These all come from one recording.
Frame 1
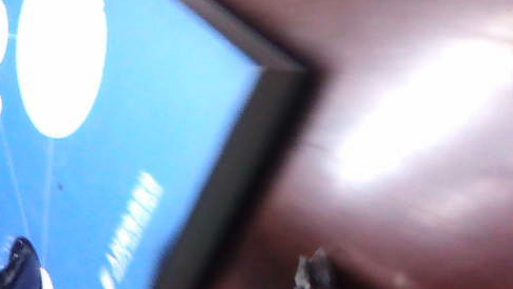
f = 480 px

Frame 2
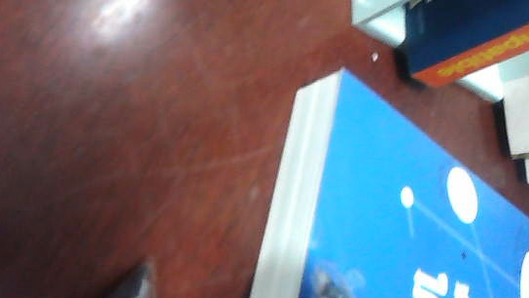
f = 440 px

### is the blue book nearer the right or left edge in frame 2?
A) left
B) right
B

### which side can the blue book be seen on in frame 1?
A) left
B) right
A

